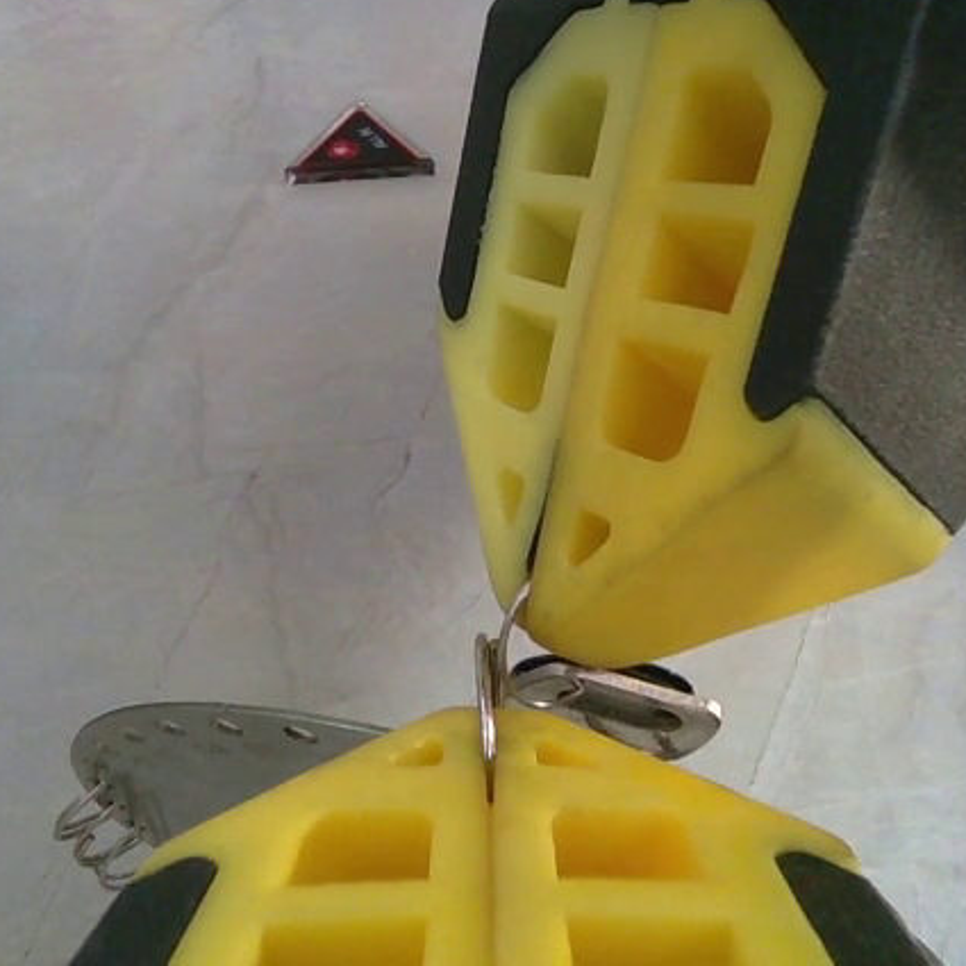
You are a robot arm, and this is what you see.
[request] Should the end effector go left or right so it's aligned with the red triangle at pixel (357, 146)?
[a] left [b] right
[reply] a
[request] How far ahead of your fingertips is the red triangle at pixel (357, 146), counting only the way the gripper faces?
[a] 14.9 inches [b] 3.7 inches [c] 1.9 inches [d] 7.4 inches
[reply] a
